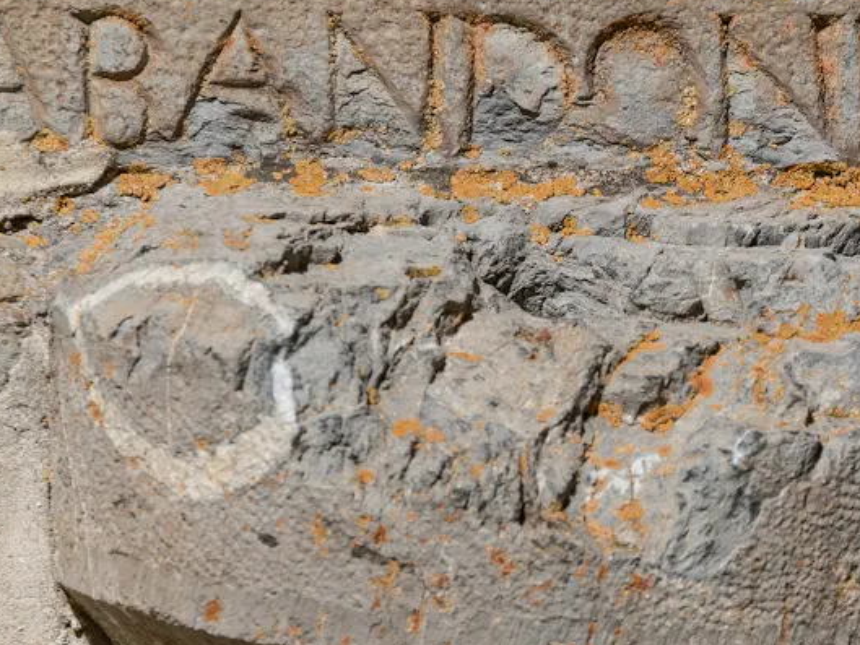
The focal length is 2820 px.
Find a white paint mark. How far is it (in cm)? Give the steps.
Pixel: (220, 455)
Edges: (165, 268), (230, 494)
Span in the image = √((230 - 165)² + (494 - 268)²) = 235 px
Actual span ≈ 8.9 cm
Distance from the camera = focal length × actual span / span in the image = 2820 × 8.9 / 235 = 106.8 cm
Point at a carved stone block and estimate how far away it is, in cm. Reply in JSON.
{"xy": [556, 475], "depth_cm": 103.6}
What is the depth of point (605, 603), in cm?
103.3
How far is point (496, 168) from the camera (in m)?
1.219
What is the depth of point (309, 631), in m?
1.051
